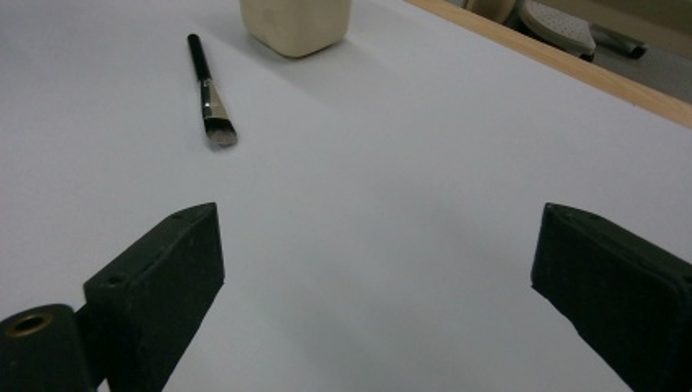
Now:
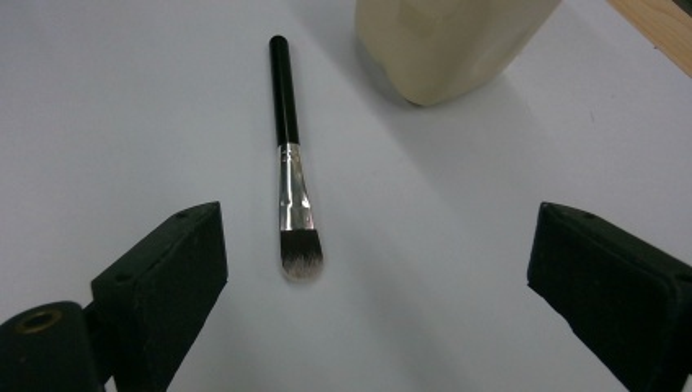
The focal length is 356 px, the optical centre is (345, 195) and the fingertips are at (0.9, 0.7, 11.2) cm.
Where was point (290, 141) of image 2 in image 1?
[205, 77]
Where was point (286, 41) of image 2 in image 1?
[198, 37]
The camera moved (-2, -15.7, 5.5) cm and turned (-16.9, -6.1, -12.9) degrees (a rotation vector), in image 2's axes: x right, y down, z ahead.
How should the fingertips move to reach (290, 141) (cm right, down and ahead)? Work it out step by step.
In image 1: (205, 77)
Lens distortion: small
Corrected for the turn = (205, 77) rotated by (16.9, 6.1, 12.9) degrees = (273, -79)
Shift in y = -79 - 141 = -220 px
Pixels from centre = -79 - 195 = -274 px
Depth = (focal length * move down - pixels from centre * move ahead) / shift = (356 * (-15.7) - (-274) * 5.5) / (-220) = (-5589.2 - (-1507)) / (-220) = -4082.2 / (-220) = 18.6 cm
Right of the camera = (x - centre x) * depth / focal length = (290 - 345) * 18.6 / 356 = -2.9 cm
Down from the camera = (y - centre y) * depth / focal length = (141 - 195) * 18.6 / 356 = -2.8 cm
Offset = (right, down, depth) - fingertips = (-2.9, -2.8, 18.6) - (0.9, 0.7, 11.2) = (-3.8, -3.5, 7.4) cm
Is that point where the fingertips would close? no
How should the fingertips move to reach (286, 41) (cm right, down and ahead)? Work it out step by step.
In image 1: (198, 37)
Lens distortion: small
Corrected for the turn = (198, 37) rotated by (16.9, 6.1, 12.9) degrees = (272, -135)
Shift in y = -135 - 41 = -176 px
Pixels from centre = -135 - 195 = -330 px
Depth = (focal length * move down - pixels from centre * move ahead) / shift = (356 * (-15.7) - (-330) * 5.5) / (-176) = (-5589.2 - (-1815)) / (-176) = -3774.2 / (-176) = 21.4 cm
Right of the camera = (x - centre x) * depth / focal length = (286 - 345) * 21.4 / 356 = -3.5 cm
Down from the camera = (y - centre y) * depth / focal length = (41 - 195) * 21.4 / 356 = -9.3 cm
Offset = (right, down, depth) - fingertips = (-3.5, -9.3, 21.4) - (0.9, 0.7, 11.2) = (-4.4, -10.0, 10.2) cm
Is that point where the fingertips would close? no
